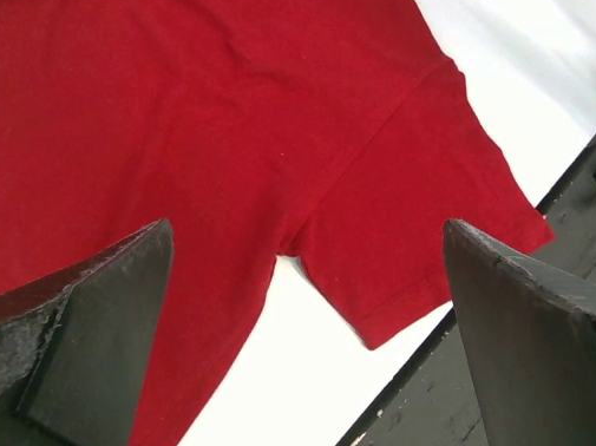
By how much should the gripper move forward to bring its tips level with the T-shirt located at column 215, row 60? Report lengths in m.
0.226 meters

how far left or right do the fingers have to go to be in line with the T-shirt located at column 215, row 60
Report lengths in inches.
left: 3.0 inches

